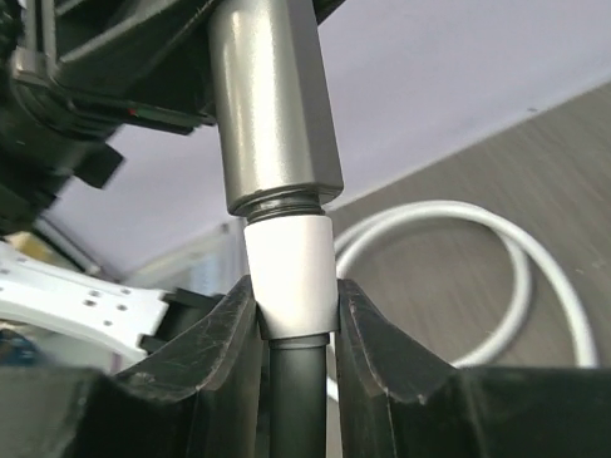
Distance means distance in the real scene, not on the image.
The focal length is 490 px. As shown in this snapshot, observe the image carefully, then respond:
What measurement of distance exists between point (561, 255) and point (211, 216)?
1.621ft

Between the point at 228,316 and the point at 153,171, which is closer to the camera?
the point at 228,316

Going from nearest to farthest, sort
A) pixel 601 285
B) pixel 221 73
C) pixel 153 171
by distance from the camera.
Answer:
pixel 221 73, pixel 601 285, pixel 153 171

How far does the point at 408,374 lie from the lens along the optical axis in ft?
0.248

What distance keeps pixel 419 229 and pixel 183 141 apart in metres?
0.339

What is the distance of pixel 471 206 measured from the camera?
1.781ft

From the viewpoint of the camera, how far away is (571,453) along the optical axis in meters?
0.030

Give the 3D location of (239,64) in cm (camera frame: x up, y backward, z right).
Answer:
(4.2, -12.7, -1.7)

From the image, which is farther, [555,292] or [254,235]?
[555,292]

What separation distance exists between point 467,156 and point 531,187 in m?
0.107

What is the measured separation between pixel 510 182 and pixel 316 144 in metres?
0.503

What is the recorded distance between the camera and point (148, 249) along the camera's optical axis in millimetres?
795

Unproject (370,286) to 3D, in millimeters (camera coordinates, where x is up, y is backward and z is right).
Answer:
(-65, -555, 74)

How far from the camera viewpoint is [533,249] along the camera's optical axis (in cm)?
46.5

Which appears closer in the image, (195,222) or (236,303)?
(236,303)

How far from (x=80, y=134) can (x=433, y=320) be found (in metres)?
0.370

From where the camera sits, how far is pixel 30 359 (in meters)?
0.709

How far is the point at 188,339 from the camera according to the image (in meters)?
0.093

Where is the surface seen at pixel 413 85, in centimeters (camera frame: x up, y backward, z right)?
(19.2, -65.8, 14.5)

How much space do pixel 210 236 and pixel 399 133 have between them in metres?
0.326

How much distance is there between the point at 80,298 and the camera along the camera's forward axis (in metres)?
0.439

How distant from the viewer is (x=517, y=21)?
61.6cm

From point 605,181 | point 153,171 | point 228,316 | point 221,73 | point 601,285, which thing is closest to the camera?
point 228,316
